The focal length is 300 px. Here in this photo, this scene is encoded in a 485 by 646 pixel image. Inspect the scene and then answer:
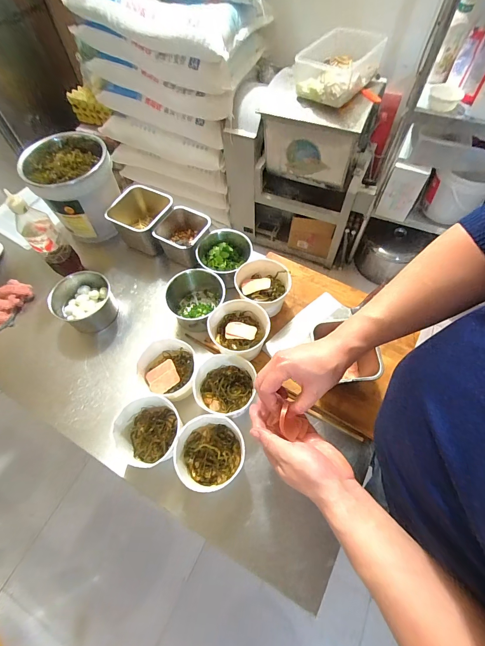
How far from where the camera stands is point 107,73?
1405 mm

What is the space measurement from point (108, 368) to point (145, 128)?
4.608 feet

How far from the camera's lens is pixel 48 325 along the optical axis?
0.746m

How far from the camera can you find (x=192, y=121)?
1431 mm

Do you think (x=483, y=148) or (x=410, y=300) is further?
(x=483, y=148)

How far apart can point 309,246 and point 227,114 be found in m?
0.789

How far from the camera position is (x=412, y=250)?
1517mm

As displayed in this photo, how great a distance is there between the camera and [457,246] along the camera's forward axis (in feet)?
1.174

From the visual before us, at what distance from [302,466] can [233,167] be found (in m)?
1.509

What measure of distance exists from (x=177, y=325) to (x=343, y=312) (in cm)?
38.3

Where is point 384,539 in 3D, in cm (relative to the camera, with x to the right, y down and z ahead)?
(14.8, 22.6, 31.7)

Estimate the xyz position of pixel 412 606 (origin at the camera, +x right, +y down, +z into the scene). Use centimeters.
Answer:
(15.7, 26.1, 28.0)

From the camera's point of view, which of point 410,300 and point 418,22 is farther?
point 418,22

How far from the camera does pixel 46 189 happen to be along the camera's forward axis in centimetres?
69.0

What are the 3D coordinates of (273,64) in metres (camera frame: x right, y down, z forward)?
(0.139, -1.171, 1.383)

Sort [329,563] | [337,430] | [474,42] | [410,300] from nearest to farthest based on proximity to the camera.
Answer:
[410,300] → [329,563] → [337,430] → [474,42]

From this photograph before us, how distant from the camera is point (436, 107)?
43.17 inches

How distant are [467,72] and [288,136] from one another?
2.132 feet

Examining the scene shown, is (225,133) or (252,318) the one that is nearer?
(252,318)

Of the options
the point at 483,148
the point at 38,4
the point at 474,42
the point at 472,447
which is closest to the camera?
the point at 472,447

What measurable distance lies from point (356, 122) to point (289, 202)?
0.502 metres

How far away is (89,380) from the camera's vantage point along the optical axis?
663 mm

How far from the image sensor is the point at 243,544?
0.517 meters
